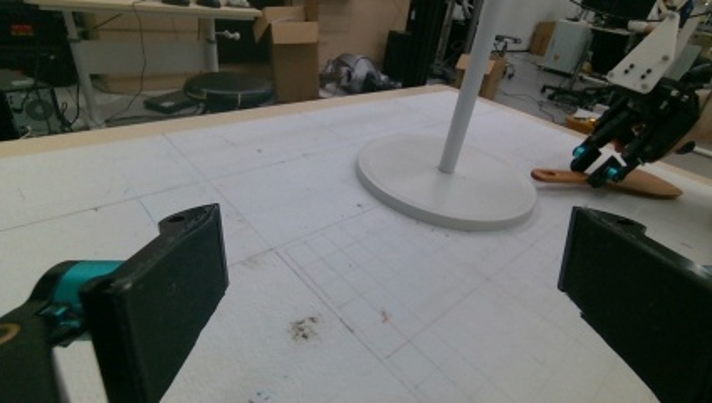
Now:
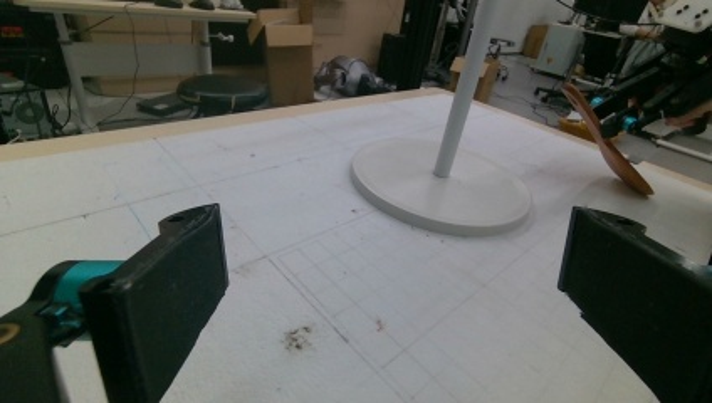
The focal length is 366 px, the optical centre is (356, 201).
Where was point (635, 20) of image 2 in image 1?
[644, 17]
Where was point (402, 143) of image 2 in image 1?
[407, 139]
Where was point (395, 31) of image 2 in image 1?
[401, 28]
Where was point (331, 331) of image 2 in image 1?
[337, 322]
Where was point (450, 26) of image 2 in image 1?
[456, 23]
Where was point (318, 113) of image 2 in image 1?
[323, 109]
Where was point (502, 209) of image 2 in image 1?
[507, 204]
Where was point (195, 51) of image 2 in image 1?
[202, 48]
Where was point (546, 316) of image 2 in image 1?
[550, 309]
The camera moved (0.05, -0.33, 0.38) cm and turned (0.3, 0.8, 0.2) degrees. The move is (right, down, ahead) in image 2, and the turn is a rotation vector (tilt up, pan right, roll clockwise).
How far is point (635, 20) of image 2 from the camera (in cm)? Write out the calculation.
In image 1: (644, 17)
Lens distortion: small
Corrected for the turn = (644, 17) rotated by (-0.3, -0.8, -0.2) degrees = (634, 20)
Disparity in x = 634 - 635 = -1 px, too small to triangulate
Estimated depth: about 293.0 cm
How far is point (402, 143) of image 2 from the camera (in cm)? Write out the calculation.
In image 1: (407, 139)
Lens distortion: small
Corrected for the turn = (407, 139) rotated by (-0.3, -0.8, -0.2) degrees = (402, 141)
Disparity in y = 141 - 143 = -2 px, too small to triangulate
Estimated depth: about 49.4 cm
